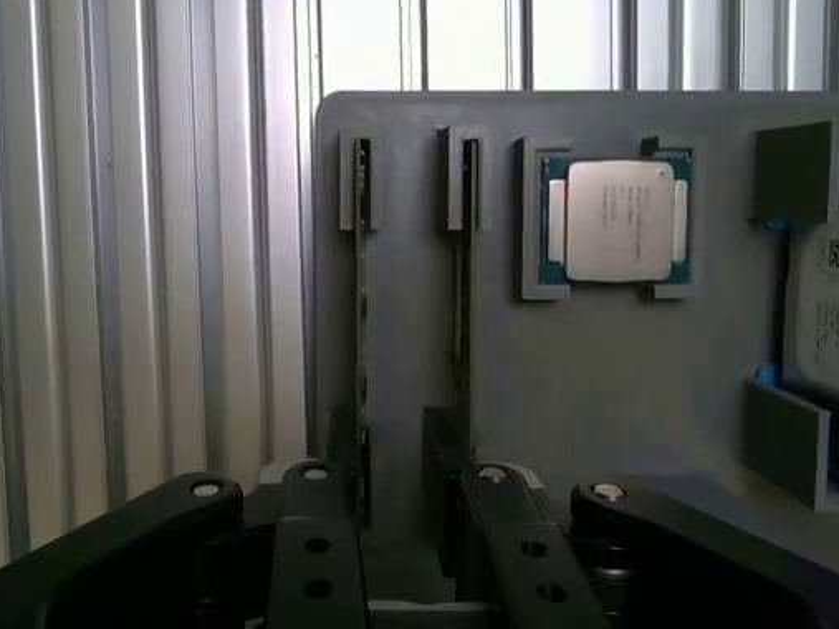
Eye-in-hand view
Measured across, the processor chip near (619, 199) comes to 1.5 inches.
The processor chip near (619, 199) appears at a camera distance of 8.9 inches.
